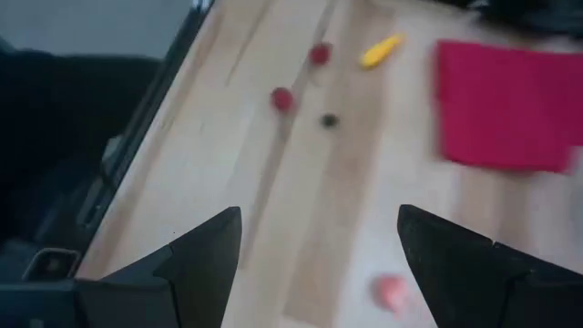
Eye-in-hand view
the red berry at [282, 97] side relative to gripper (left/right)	Left
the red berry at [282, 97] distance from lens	310 millimeters
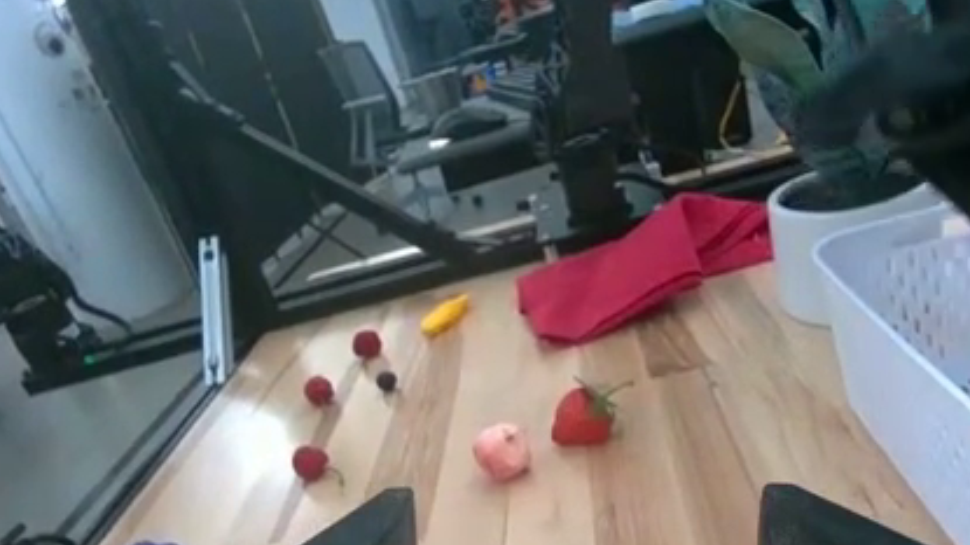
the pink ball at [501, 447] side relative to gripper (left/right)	Left
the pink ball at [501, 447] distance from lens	412 millimeters
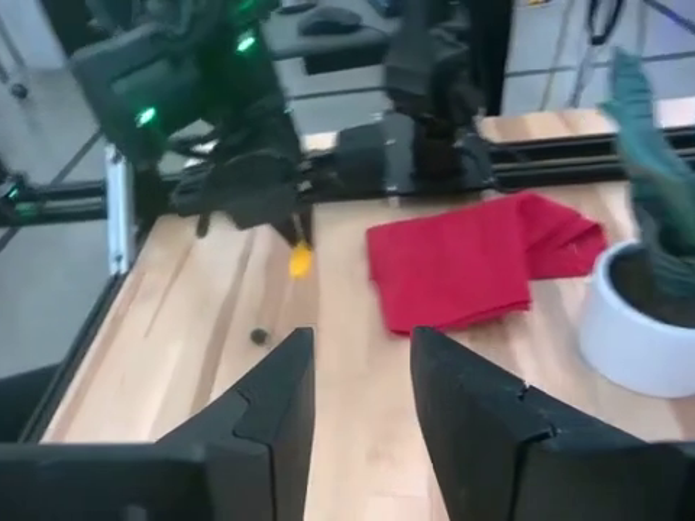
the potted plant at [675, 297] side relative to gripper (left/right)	Right
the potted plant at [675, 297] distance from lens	326 millimeters
